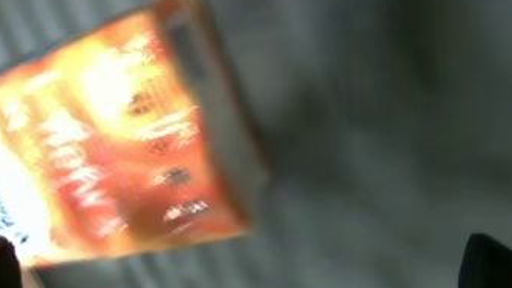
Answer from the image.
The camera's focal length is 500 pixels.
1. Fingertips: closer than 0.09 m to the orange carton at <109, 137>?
yes
